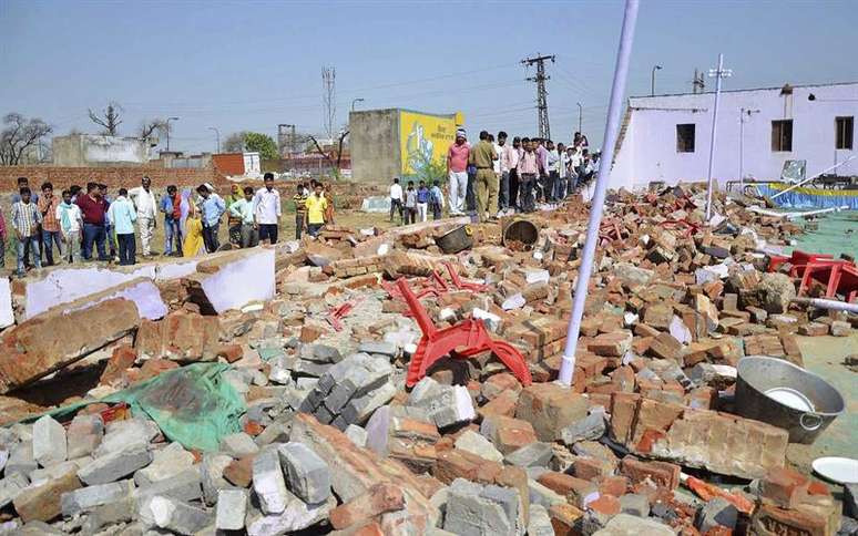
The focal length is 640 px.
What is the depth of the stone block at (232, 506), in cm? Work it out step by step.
Edges: (232, 487), (232, 530)
Real size: about 19.8 cm
Size in pixels = 530 - 487 = 43 px
Depth = focal length * real size / size in pixels = 640 * 19.8 / 43 = 294.7 cm
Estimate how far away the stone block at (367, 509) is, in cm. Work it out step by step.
Edges: (329, 520), (401, 491)
Real size: about 34.8 cm
Size in pixels = sqrt((401 - 329)^2 + (520 - 491)^2) = 78 px
Depth = focal length * real size / size in pixels = 640 * 34.8 / 78 = 285.5 cm
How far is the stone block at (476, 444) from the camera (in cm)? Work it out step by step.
Edges: (455, 438), (504, 457)
Real size: about 31.5 cm
Size in pixels = sqrt((504 - 455)^2 + (457 - 438)^2) = 53 px
Depth = focal length * real size / size in pixels = 640 * 31.5 / 53 = 380.4 cm
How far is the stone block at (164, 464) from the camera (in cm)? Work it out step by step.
Edges: (135, 483), (194, 455)
Real size: about 39.4 cm
Size in pixels = sqrt((194 - 135)^2 + (483 - 455)^2) = 65 px
Depth = focal length * real size / size in pixels = 640 * 39.4 / 65 = 387.9 cm
